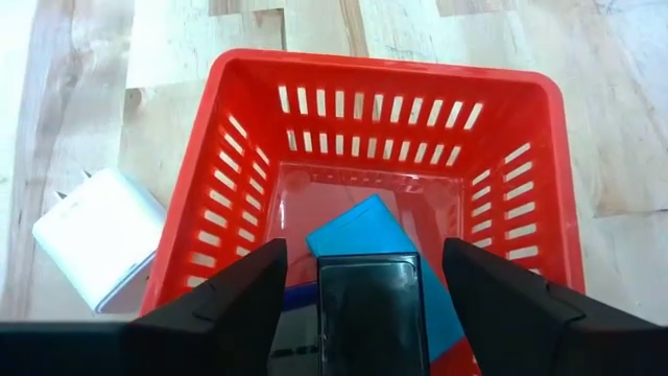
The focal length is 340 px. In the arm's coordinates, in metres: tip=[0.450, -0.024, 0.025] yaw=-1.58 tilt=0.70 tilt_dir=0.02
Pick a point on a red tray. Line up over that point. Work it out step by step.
Red tray: at (210, 188)
Where the gripper would land: (368, 249)
Offset right in the picture ≈ -0.050 m
Offset up in the picture ≈ 0.018 m
Picture right, in the arm's axes = (cos(yaw), sin(yaw)) = (cos(-1.58), sin(-1.58)) = (-0.009, -1.000)
Picture up, in the arm's axes = (-sin(yaw), cos(yaw)) = (1.000, -0.009)
Move = offset right * picture right + offset up * picture up = -0.050 * (-0.009, -1.000) + 0.018 * (1.000, -0.009) = (0.018, 0.050) m
Target = tip + move = (0.450, -0.024) + (0.018, 0.050) = (0.468, 0.026) m
Length of the move = sqrt(0.018^2 + 0.050^2) = 0.053 m
Lined up before the move (within 0.02 m)? 0.053 >= 0.02, so no
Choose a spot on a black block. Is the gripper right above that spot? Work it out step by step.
Black block: at (371, 304)
Where the gripper would land: (368, 249)
Offset right in the picture ≈ 0.000 m
Offset up in the picture ≈ -0.017 m
Picture right, in the arm's axes = (cos(yaw), sin(yaw)) = (cos(-1.58), sin(-1.58)) = (-0.009, -1.000)
Picture up, in the arm's axes = (-sin(yaw), cos(yaw)) = (1.000, -0.009)
Move = offset right * picture right + offset up * picture up = 0.000 * (-0.009, -1.000) + (-0.017) * (1.000, -0.009) = (-0.017, 0.000) m
Target = tip + move = (0.450, -0.024) + (-0.017, 0.000) = (0.433, -0.024) m
Length of the move = sqrt((-0.017)^2 + 0.000^2) = 0.017 m
Lined up (within 0.02 m)? 0.017 < 0.02, so yes
